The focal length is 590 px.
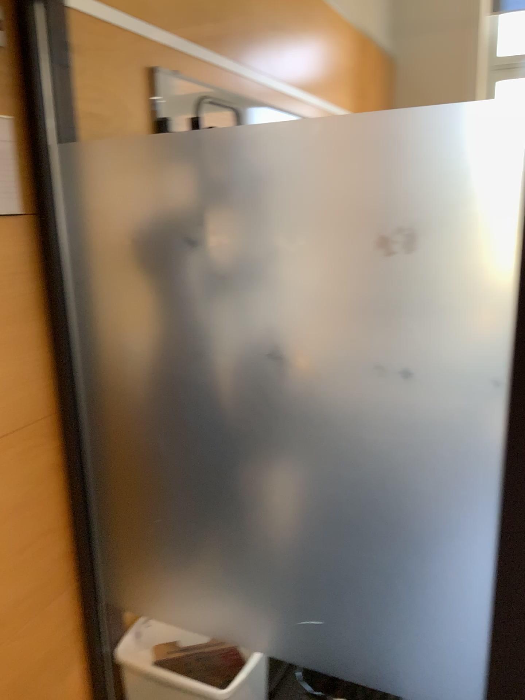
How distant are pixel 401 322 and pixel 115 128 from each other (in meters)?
1.00

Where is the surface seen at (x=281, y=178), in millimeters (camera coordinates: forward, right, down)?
(1155, 40, -324)

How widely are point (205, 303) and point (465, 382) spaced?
0.57 meters

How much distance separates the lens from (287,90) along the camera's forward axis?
2621 mm

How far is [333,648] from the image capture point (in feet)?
4.39

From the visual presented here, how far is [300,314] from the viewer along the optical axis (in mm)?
1205

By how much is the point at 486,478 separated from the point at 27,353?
1.08 meters

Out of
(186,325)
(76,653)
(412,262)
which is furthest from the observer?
(76,653)

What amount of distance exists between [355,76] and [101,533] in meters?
2.70

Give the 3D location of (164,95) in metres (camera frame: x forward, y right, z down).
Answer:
(1.67, -0.28, -0.70)

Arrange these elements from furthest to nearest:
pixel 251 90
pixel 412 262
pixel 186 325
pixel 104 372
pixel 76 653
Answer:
pixel 251 90
pixel 76 653
pixel 104 372
pixel 186 325
pixel 412 262

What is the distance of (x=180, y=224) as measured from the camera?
1.30m

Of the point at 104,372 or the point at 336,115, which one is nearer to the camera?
the point at 336,115

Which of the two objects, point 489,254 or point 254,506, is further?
point 254,506

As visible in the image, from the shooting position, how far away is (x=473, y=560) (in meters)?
1.15

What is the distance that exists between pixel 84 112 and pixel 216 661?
1621 mm

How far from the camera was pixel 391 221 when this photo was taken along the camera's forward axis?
43.1 inches

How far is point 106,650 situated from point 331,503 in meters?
0.93

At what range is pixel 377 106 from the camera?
3818 mm

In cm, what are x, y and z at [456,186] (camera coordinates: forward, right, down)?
(104, 35, -28)

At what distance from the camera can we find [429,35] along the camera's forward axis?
436cm

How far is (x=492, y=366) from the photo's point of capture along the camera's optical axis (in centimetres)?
106

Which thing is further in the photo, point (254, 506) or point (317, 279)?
point (254, 506)
